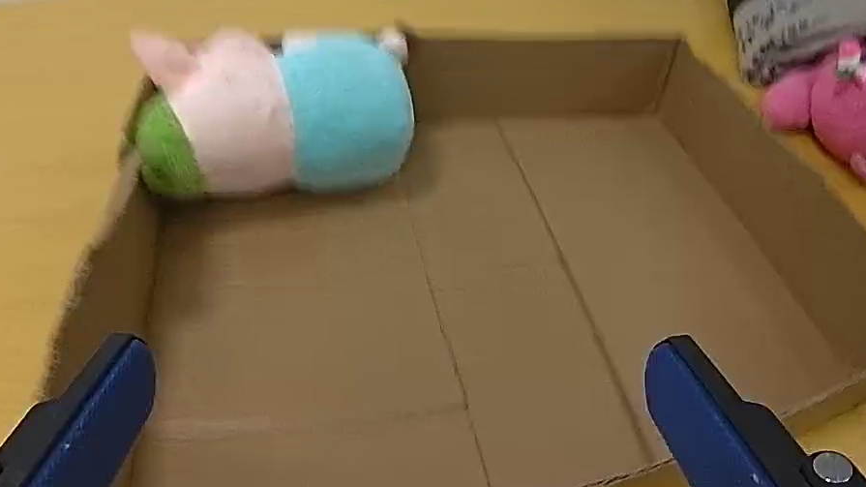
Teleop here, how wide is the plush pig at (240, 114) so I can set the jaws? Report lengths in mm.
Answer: 87 mm.
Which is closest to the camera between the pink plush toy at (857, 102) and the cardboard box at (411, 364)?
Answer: The cardboard box.
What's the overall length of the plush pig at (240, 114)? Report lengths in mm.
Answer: 169 mm.
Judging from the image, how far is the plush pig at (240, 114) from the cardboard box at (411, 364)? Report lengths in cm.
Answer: 16.8 cm.
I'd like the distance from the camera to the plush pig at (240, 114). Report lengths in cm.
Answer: 33.1 cm.
